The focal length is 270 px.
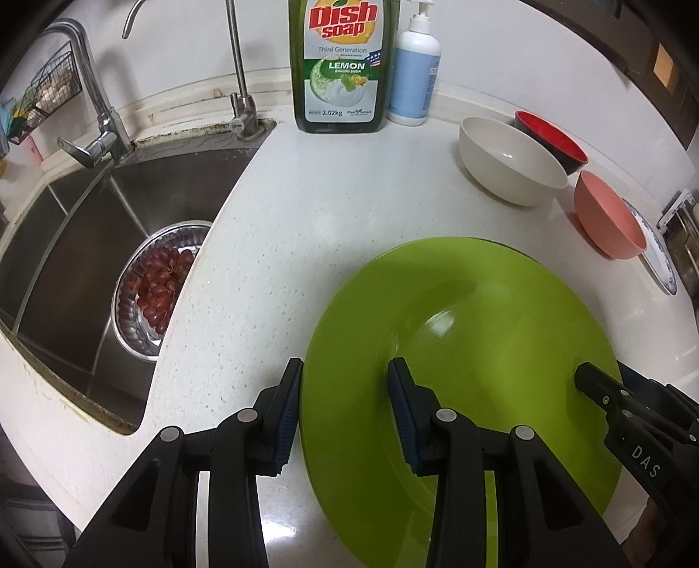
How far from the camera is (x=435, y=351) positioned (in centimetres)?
14.0

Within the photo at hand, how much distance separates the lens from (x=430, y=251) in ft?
0.520

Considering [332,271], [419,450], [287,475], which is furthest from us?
[332,271]

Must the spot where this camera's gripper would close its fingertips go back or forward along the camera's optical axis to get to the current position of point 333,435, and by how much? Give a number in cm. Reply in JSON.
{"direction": "back", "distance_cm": 3.3}

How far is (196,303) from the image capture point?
161mm

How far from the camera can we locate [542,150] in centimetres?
21.3

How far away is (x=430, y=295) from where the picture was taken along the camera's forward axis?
0.150m

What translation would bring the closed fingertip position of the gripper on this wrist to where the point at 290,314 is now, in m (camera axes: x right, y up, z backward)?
(-0.034, 0.024, -0.030)

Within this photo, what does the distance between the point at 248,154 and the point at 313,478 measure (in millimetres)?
343

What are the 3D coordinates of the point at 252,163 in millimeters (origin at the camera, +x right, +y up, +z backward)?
(-96, 138, -239)

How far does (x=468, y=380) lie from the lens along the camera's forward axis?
0.441ft

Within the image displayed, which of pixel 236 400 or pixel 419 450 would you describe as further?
pixel 236 400

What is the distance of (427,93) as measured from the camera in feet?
0.813

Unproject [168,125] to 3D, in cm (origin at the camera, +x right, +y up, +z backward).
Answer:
(-30.7, 29.6, -31.5)

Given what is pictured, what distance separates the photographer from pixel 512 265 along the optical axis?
0.161 meters

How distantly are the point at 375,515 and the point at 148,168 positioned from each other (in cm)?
48.7

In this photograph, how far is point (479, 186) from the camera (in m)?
0.237

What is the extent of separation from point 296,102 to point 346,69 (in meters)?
0.068

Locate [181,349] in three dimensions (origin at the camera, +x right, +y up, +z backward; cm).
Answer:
(-10.5, -3.3, -14.5)

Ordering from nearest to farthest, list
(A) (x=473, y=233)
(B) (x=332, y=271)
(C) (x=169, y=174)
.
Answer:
(B) (x=332, y=271), (A) (x=473, y=233), (C) (x=169, y=174)

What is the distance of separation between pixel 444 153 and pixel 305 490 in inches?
13.23

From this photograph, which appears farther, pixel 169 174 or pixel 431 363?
pixel 169 174

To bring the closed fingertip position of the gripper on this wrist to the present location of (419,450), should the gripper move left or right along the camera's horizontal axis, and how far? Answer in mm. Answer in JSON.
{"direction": "right", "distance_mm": 22}

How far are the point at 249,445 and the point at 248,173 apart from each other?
0.788 feet

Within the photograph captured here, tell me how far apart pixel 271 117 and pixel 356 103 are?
0.453ft

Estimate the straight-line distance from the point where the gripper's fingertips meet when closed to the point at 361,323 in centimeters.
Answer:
2.3

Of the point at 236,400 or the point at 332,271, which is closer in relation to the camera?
the point at 236,400
